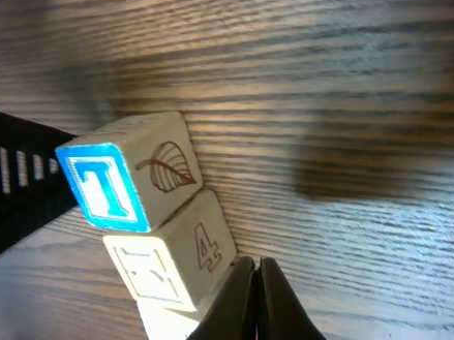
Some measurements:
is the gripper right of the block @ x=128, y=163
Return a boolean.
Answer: true
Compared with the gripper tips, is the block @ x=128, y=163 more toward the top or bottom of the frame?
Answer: top
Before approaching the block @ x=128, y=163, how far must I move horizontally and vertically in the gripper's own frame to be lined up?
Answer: 0.036 m left, then 0.028 m up
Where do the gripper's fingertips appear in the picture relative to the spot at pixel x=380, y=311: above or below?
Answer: above
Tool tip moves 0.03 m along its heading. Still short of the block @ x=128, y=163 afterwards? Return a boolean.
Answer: false
